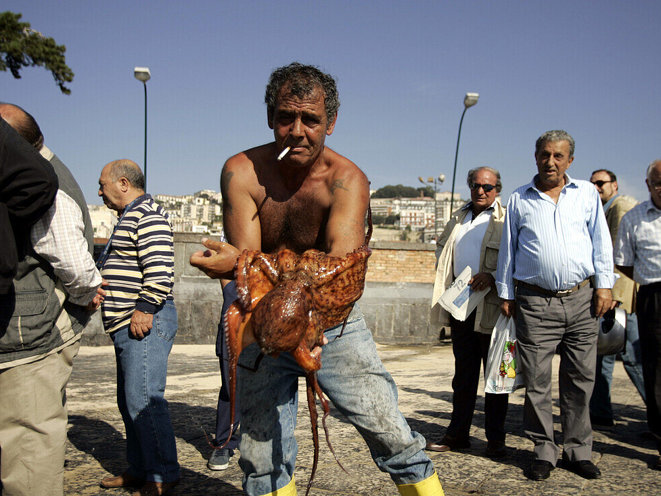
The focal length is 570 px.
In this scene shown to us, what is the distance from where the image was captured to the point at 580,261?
13.1ft

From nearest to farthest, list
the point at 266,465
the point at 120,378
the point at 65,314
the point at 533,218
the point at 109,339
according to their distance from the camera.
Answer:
the point at 266,465 → the point at 65,314 → the point at 120,378 → the point at 533,218 → the point at 109,339

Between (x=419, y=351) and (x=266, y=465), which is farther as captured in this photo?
(x=419, y=351)

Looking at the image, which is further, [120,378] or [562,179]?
[562,179]

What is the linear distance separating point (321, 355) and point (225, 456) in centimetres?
193

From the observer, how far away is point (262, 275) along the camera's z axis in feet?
6.32

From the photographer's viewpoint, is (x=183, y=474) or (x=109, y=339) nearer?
(x=183, y=474)

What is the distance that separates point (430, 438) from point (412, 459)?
2.45m

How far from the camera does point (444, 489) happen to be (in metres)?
3.55

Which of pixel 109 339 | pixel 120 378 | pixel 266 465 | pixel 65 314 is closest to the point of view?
pixel 266 465

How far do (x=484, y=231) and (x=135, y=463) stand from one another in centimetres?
311

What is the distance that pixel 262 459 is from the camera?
2.39m

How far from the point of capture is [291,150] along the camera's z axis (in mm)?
2254

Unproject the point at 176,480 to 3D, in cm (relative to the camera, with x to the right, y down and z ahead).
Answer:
(-93, 141, 345)

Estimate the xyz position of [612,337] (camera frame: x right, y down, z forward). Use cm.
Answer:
(230, 73, 457)

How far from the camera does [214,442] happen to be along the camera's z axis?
411cm

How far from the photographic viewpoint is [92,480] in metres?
3.61

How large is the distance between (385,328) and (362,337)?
939cm

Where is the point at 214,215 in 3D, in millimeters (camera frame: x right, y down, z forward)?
(-4188, -1172, 20489)

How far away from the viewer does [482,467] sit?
3985 mm

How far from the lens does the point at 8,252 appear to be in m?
2.37

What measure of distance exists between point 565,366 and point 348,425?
1.88 meters

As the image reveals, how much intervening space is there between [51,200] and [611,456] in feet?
13.8
